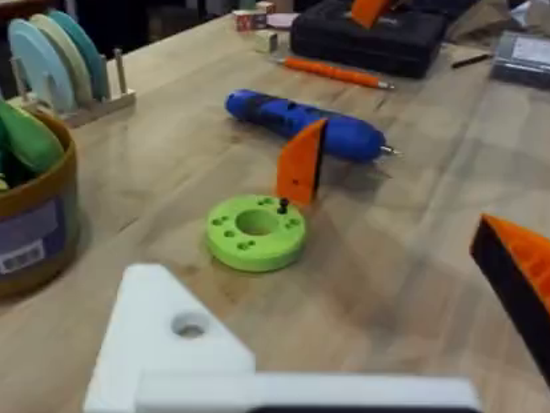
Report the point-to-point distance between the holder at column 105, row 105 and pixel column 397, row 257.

0.408 meters

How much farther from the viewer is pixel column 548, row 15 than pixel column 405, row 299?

0.892 meters

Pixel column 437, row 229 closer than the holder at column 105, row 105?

Yes

